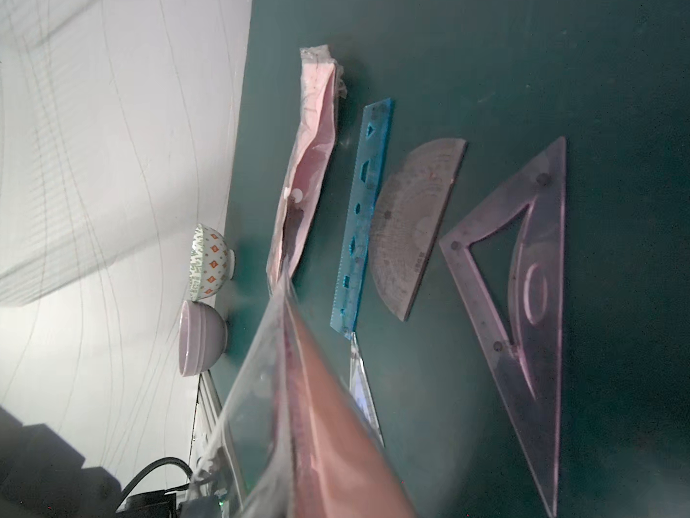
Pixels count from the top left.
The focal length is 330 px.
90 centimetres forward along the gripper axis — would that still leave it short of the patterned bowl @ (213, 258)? nope
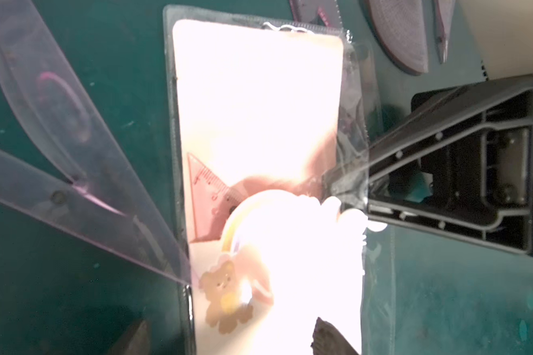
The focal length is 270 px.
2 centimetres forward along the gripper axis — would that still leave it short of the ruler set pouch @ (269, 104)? yep
